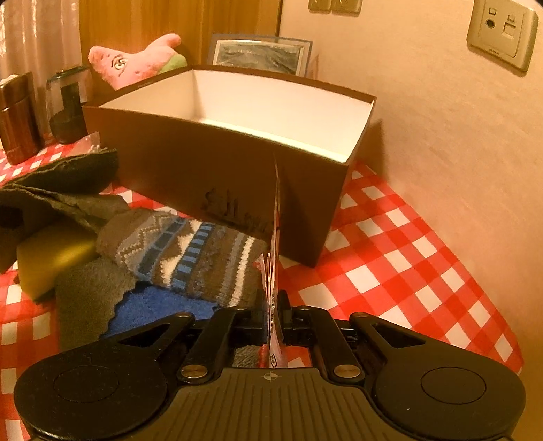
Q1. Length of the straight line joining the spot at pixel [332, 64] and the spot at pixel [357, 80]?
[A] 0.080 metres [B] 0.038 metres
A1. [A] 0.080 metres

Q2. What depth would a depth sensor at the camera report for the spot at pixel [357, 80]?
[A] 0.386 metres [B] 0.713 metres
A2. [A] 0.386 metres

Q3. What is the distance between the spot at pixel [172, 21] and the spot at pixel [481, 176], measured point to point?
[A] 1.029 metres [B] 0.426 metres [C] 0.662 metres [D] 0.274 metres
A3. [C] 0.662 metres

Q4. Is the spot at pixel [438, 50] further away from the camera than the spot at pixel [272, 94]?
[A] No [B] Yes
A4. [A] No

